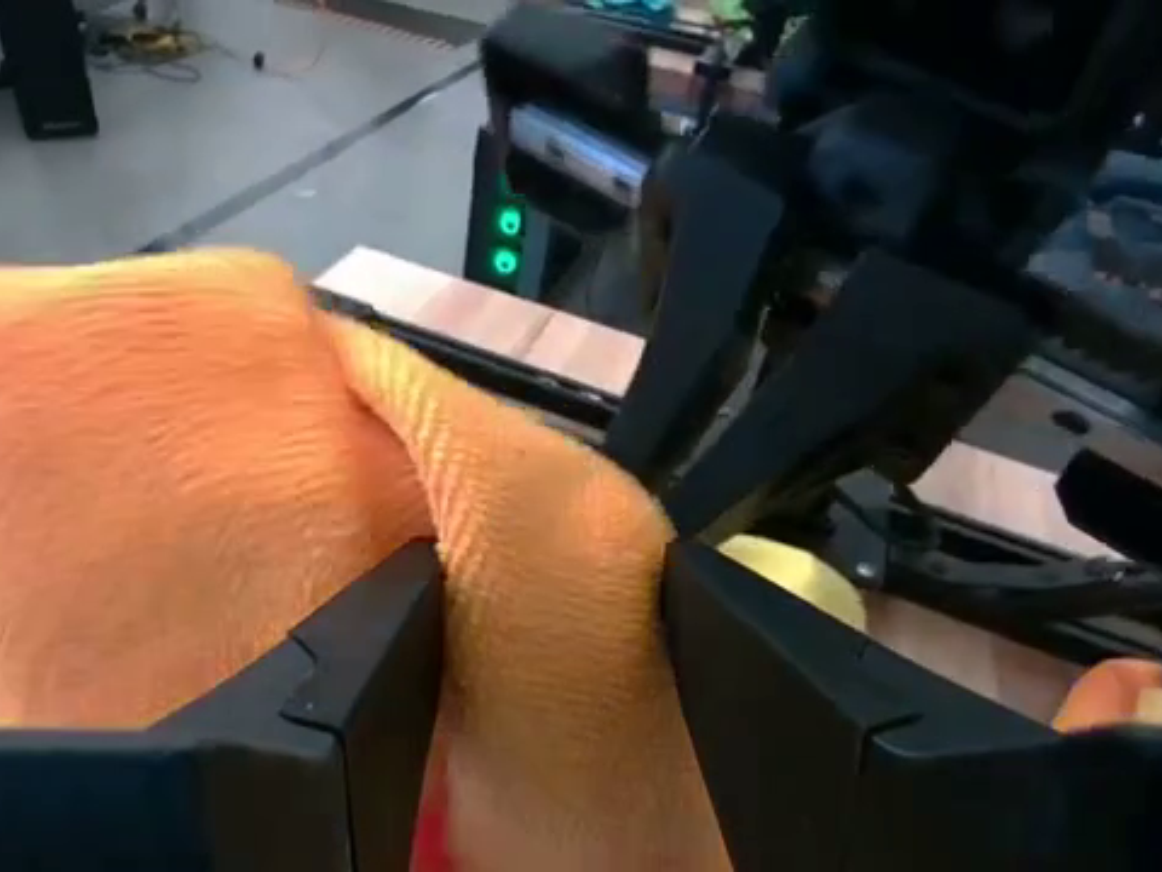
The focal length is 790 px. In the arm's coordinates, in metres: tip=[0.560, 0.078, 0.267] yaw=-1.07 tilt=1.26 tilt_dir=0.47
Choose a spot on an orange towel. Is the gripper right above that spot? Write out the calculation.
Orange towel: at (524, 609)
Going straight down, the gripper lands at: (564, 580)
Error right in the picture ≈ -0.007 m
Error up in the picture ≈ -0.010 m
Picture right, in the arm's axes = (cos(yaw), sin(yaw)) = (cos(-1.07), sin(-1.07)) = (0.480, -0.877)
Picture up, in the arm's axes = (-sin(yaw), cos(yaw)) = (0.877, 0.480)
Move = error right × picture right + error up × picture up = -0.007 × (0.480, -0.877) + (-0.010) × (0.877, 0.480) = (-0.012, 0.001) m
New position = tip + move = (0.560, 0.078) + (-0.012, 0.001) = (0.548, 0.079) m
Distance to move = √((-0.012)² + 0.001²) = 0.012 m
Lined up (within 0.02 m)? 0.012 < 0.02, so yes
